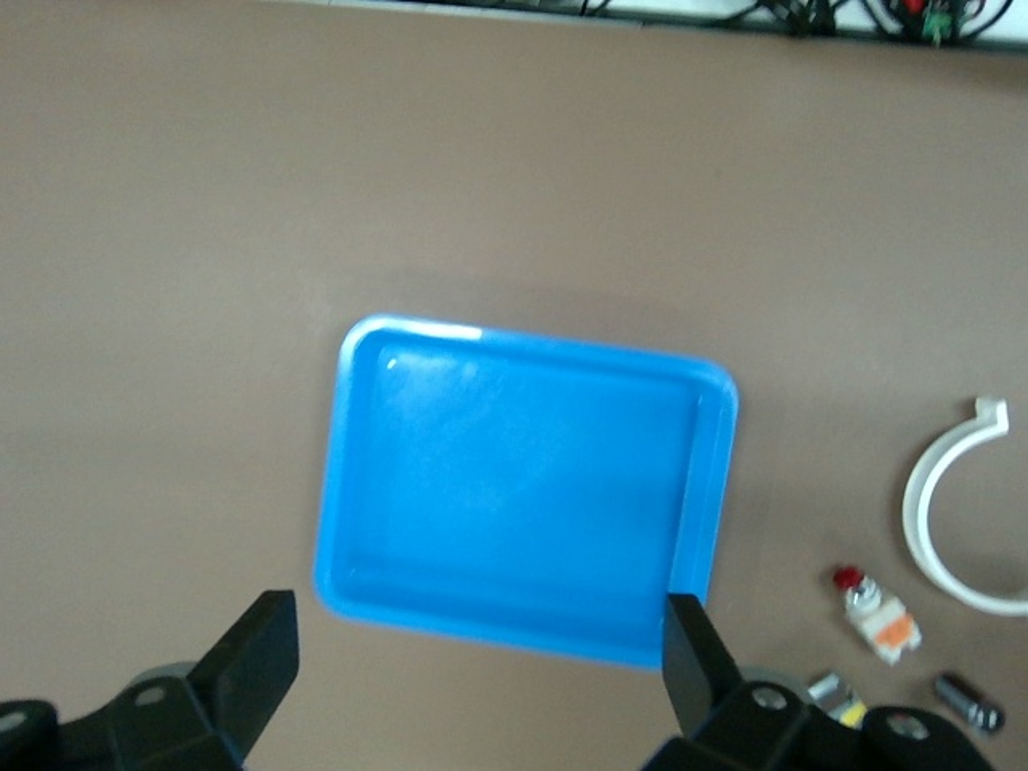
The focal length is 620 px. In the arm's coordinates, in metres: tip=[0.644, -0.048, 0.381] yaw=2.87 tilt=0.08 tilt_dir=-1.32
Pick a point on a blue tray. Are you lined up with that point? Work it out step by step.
Blue tray: pixel (530, 482)
Where the gripper would land: (525, 454)
Offset right in the picture ~ 0.004 m
Offset up in the picture ~ -0.026 m
Picture right, in the arm's axes = (cos(yaw), sin(yaw)) = (cos(2.87), sin(2.87)) = (-0.963, 0.268)
Picture up, in the arm's axes = (-sin(yaw), cos(yaw)) = (-0.268, -0.963)
Move = offset right * picture right + offset up * picture up = 0.004 * (-0.963, 0.268) + (-0.026) * (-0.268, -0.963) = (0.003, 0.026) m
New position = tip + move = (0.644, -0.048) + (0.003, 0.026) = (0.647, -0.022) m
Length of the move = sqrt(0.003**2 + 0.026**2) = 0.026 m
Lined up (within 0.02 m)? 0.026 >= 0.02, so no
